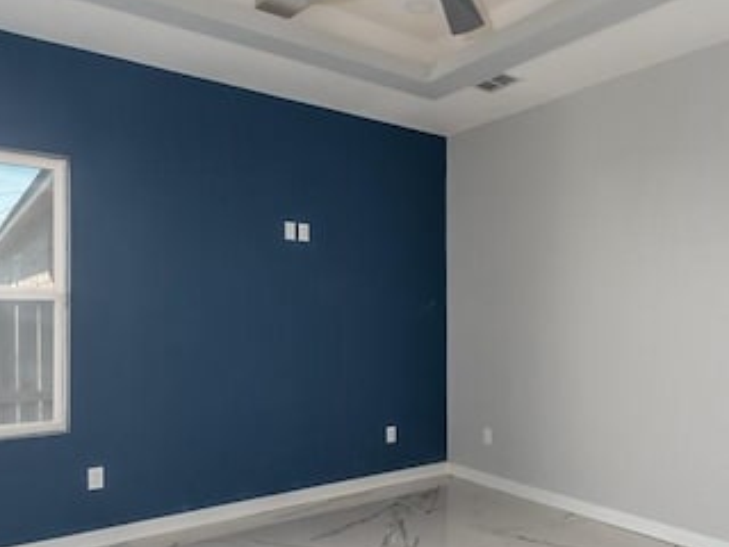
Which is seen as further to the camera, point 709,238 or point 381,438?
point 381,438

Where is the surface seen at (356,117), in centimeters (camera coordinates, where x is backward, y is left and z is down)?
(-491, 3, -110)

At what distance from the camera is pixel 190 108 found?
423 cm

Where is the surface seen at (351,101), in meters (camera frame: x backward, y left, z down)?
(-4.61, 0.06, -1.14)

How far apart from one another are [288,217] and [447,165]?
1.50 metres

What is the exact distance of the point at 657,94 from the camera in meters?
3.68

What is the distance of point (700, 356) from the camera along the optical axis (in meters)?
3.38

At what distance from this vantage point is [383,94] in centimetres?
443

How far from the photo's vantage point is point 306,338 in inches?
181

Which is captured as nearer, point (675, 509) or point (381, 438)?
point (675, 509)

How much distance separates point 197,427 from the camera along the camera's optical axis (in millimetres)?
4131

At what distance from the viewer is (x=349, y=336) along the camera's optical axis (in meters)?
4.78

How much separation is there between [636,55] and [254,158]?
239 centimetres

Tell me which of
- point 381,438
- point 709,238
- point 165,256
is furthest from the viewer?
point 381,438

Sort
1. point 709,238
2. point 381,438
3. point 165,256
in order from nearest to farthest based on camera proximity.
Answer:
point 709,238
point 165,256
point 381,438

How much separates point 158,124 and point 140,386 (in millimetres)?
1513

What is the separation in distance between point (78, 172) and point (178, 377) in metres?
1.25

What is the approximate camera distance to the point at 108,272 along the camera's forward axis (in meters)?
3.95

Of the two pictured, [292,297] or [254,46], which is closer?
[254,46]

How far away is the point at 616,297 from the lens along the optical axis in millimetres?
3890

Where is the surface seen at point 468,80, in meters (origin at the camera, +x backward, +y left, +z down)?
(-4.10, -0.65, -1.16)

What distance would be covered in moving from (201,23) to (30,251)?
1.50 metres

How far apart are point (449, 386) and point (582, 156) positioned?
2074 millimetres
